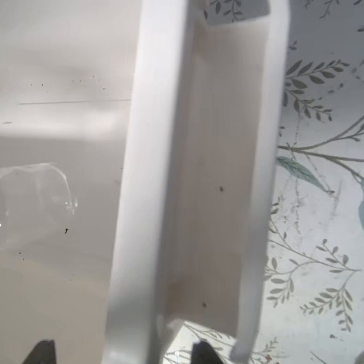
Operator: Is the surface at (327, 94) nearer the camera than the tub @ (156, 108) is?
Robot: no
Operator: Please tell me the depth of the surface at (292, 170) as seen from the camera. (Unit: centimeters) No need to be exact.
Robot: Its depth is about 24 cm.
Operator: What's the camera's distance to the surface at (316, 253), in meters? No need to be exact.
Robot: Estimated at 0.23 m.
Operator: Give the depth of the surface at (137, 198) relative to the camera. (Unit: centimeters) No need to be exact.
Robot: About 8 cm.
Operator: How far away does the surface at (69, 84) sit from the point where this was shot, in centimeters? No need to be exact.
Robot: I'd say 29 cm.
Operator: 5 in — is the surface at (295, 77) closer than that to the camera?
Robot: no
